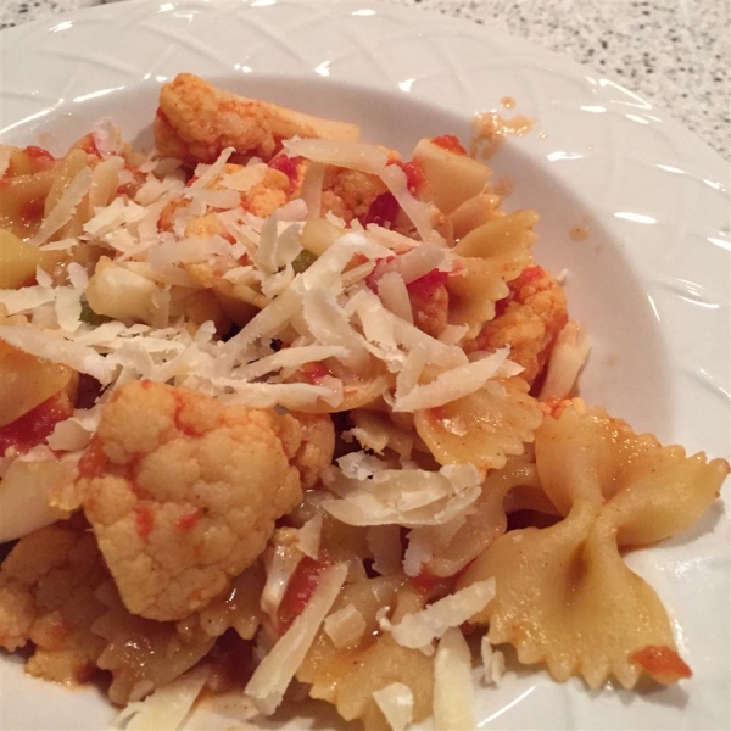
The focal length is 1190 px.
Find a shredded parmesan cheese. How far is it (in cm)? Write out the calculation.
Location: (442, 614)
Opposite edges: (396, 641), (494, 586)
Size in the image = √((494 - 396)² + (641 - 586)²) = 112 px
Real size ≈ 1.9 cm
Depth = focal length × real size / size in the image = 1190 × 1.9 / 112 = 20.2 cm
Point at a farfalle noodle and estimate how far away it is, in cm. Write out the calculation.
Location: (584, 554)
Opposite edges: (557, 679), (630, 430)
Size in the image = √((630 - 557)² + (679 - 430)²) = 259 px
Real size ≈ 4.5 cm
Depth = focal length × real size / size in the image = 1190 × 4.5 / 259 = 20.7 cm
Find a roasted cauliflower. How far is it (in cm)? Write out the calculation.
Location: (185, 494)
Opposite edges: (120, 591), (244, 408)
Size in the image = √((244 - 120)² + (591 - 408)²) = 221 px
Real size ≈ 3.6 cm
Depth = focal length × real size / size in the image = 1190 × 3.6 / 221 = 19.4 cm
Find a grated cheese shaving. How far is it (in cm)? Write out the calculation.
Location: (402, 496)
Opposite edges: (322, 502), (479, 490)
Size in the image = √((479 - 322)² + (502 - 490)²) = 157 px
Real size ≈ 2.7 cm
Depth = focal length × real size / size in the image = 1190 × 2.7 / 157 = 20.5 cm
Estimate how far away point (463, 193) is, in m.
0.254
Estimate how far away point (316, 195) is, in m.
0.229
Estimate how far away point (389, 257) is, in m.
0.220
